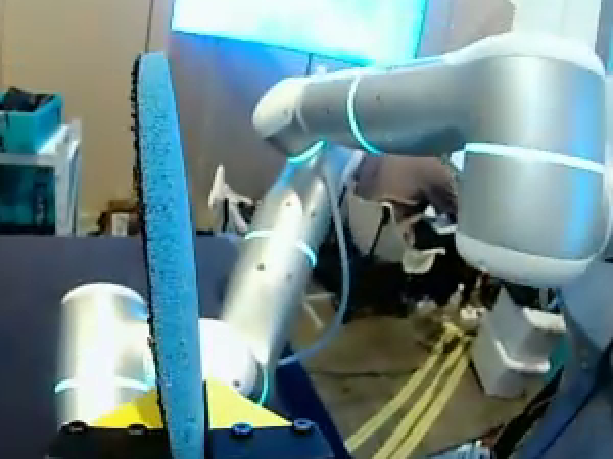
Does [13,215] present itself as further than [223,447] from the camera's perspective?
Yes

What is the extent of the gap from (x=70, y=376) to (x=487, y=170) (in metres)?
0.40

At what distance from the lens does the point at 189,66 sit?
6.301 ft

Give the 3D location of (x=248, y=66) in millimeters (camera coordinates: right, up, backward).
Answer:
(-256, 791, -1980)

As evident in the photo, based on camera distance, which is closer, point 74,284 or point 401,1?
point 74,284

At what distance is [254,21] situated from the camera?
1.64 meters

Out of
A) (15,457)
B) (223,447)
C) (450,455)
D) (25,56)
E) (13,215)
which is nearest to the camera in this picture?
(223,447)

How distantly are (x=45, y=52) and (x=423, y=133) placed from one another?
6.931 ft

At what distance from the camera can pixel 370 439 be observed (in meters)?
1.53

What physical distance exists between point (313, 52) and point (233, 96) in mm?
546

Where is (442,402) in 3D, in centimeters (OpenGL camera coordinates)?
(65.5, -76.9, -179.6)

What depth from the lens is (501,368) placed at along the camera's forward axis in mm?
1822

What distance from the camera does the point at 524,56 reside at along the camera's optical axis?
0.26 metres

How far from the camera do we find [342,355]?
6.359 ft

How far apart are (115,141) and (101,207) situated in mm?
389

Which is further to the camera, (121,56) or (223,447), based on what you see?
(121,56)

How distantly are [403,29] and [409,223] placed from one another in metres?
0.91

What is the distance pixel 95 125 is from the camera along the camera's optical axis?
6.542 ft

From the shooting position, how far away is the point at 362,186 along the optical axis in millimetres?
2115

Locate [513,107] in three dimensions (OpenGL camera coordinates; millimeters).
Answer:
(148, 80, -268)

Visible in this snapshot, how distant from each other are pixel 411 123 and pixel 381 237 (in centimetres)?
172.1

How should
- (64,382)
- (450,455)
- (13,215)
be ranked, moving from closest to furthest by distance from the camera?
(64,382) → (450,455) → (13,215)

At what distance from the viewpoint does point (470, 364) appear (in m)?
2.10
